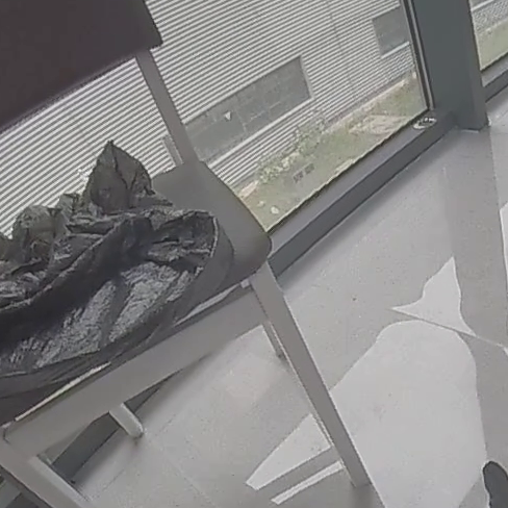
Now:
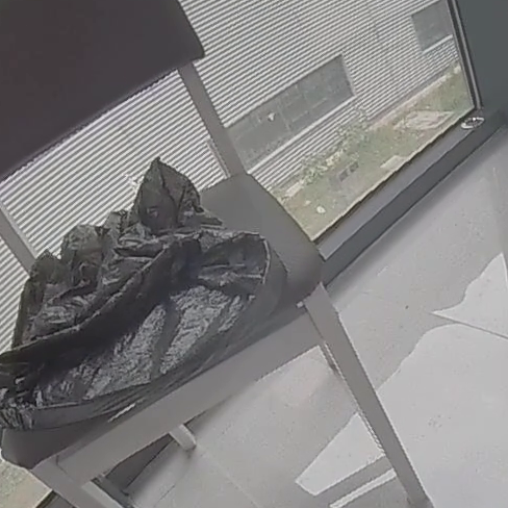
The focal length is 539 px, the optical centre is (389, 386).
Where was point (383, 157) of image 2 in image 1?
[339, 158]
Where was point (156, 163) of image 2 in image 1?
[109, 147]
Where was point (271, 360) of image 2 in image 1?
[217, 338]
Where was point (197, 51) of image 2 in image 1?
[155, 39]
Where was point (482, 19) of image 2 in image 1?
[436, 22]
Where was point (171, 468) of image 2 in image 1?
[117, 457]
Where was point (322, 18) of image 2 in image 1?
[280, 15]
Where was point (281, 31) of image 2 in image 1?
[240, 27]
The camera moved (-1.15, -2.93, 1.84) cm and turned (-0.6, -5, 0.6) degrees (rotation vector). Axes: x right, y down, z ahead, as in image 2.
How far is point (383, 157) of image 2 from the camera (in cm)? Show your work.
Match in image 1: (339, 158)
Lens distortion: too large to triangulate
Depth: about 133.8 cm
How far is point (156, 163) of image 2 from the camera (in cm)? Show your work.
Match in image 1: (109, 147)
Lens distortion: too large to triangulate
Depth: about 57.8 cm
